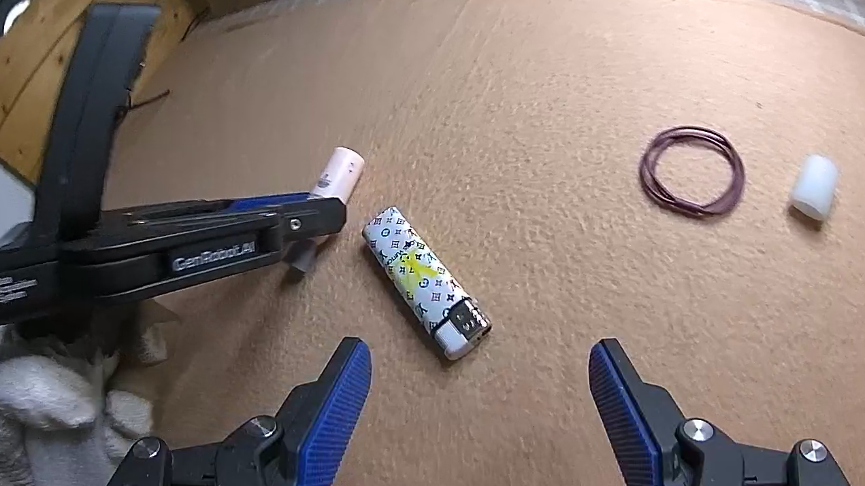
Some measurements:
| estimated depth of the lighter at x=425, y=279 | 18 centimeters. |
| the small white cylinder at x=814, y=187 distance from viewpoint | 15 centimeters. |
| the lighter at x=425, y=279–the small white cylinder at x=814, y=187 distance | 19 centimeters. |
